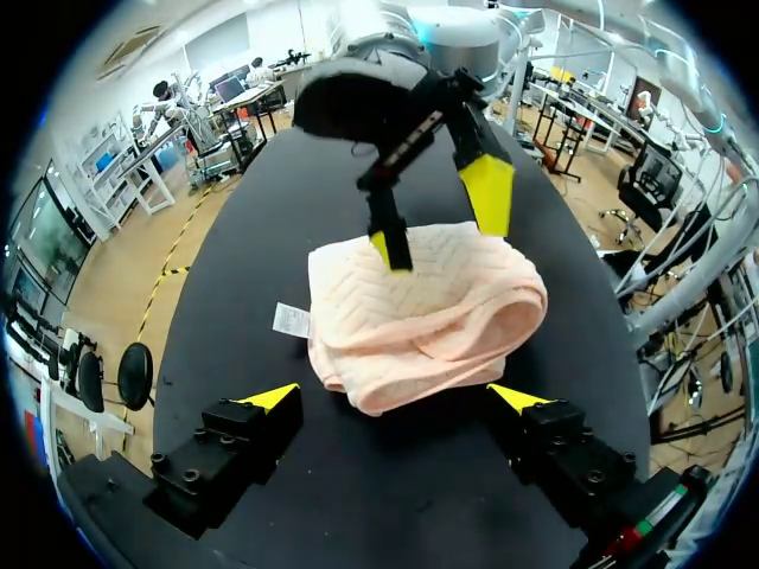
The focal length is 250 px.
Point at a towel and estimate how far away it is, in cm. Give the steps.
Pixel: (415, 315)
Opposite edges: (406, 233), (443, 390)
Apparent span = √((443 − 406)² + (390 − 233)²) = 161 px
True span ≈ 12.2 cm
Distance = focal length × true span / apparent span = 250 × 12.2 / 161 = 18.9 cm
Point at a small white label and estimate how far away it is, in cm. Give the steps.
Pixel: (289, 320)
Opposite edges: (289, 335), (296, 307)
Apparent span = √((296 − 289)² + (335 − 307)²) = 29 px
True span ≈ 2.9 cm
Distance = focal length × true span / apparent span = 250 × 2.9 / 29 = 25.0 cm
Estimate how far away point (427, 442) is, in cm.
19.8
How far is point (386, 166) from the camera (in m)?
0.18
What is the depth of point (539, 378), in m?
0.22
